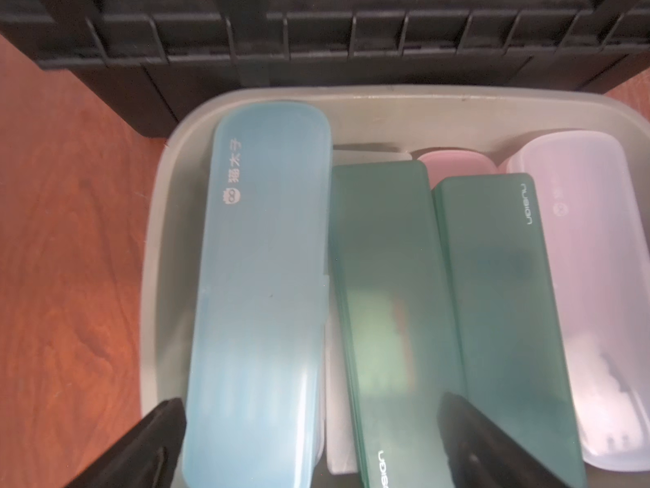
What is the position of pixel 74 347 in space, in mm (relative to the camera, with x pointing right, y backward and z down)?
(-185, -193, 71)

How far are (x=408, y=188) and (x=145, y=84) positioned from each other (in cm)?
16.6

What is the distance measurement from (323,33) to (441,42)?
0.205 ft

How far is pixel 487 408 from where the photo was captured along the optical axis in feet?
0.564

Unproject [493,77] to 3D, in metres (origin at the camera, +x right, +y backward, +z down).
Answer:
(0.107, -0.181, -0.099)

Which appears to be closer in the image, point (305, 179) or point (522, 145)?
point (305, 179)

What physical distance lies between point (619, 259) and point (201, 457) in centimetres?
29.7

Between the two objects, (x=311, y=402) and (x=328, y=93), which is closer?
(x=311, y=402)

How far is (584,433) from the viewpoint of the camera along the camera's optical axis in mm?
183

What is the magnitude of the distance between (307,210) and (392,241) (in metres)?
0.060

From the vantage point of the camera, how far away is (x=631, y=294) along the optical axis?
7.95 inches

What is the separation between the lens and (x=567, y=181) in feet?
0.696

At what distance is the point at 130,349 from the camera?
7.78 inches

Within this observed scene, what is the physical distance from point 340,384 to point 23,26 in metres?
0.235

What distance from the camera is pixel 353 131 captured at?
20.7 cm

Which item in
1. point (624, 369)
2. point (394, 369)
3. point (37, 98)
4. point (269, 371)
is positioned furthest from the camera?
point (37, 98)

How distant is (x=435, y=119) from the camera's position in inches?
8.15

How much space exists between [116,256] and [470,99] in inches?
11.09

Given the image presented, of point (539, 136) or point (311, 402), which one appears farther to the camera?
point (539, 136)

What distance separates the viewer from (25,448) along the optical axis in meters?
0.177

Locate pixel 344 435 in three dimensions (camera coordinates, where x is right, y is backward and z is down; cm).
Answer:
(1.3, -18.2, 12.0)

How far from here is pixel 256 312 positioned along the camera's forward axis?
153 mm

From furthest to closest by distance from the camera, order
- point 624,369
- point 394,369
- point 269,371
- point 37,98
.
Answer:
point 37,98
point 624,369
point 394,369
point 269,371
